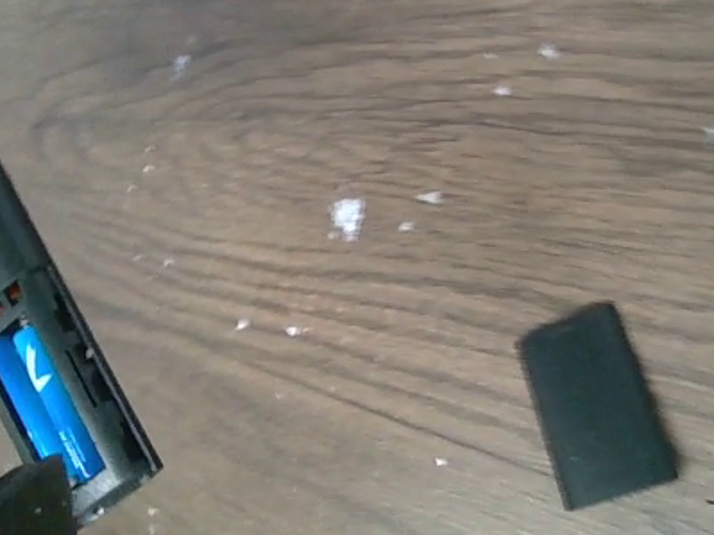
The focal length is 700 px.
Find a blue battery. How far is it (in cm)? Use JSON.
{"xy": [81, 457], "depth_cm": 17.4}
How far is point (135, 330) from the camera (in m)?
0.385
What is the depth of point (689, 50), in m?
0.245
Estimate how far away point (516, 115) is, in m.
0.278
